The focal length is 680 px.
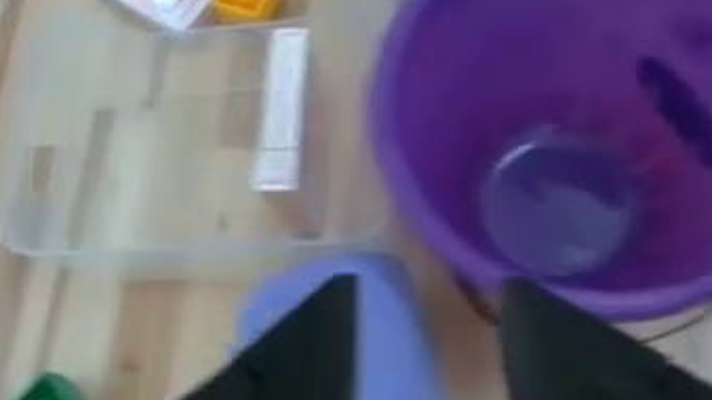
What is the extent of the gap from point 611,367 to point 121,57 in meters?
0.441

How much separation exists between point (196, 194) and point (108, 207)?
0.185ft

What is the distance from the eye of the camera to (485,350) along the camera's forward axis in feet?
1.167

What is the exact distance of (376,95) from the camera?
26.5cm

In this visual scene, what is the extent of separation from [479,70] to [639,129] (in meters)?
0.095

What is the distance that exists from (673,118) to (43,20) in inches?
16.22

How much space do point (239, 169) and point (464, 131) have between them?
0.144 metres

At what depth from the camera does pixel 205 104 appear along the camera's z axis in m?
0.434

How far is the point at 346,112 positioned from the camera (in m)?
0.416

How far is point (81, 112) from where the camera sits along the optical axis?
0.448 meters

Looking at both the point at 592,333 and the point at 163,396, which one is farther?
the point at 163,396

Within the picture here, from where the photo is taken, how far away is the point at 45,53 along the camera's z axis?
0.469 meters

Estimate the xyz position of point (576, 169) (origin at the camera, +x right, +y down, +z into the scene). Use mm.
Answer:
(120, -17, 371)

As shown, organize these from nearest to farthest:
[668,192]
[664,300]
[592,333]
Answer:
[592,333], [664,300], [668,192]

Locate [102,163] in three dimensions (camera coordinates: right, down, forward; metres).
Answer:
(-0.159, -0.023, 0.432)

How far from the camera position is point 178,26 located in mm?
435

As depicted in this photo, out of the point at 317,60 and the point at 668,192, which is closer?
the point at 668,192

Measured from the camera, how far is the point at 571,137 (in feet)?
1.231

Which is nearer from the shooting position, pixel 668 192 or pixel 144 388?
pixel 668 192

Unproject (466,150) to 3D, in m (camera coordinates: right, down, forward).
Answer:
(0.057, -0.026, 0.354)

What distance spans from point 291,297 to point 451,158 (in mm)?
106

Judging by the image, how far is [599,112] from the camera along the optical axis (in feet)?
1.185

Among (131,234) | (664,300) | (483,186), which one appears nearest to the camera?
(664,300)
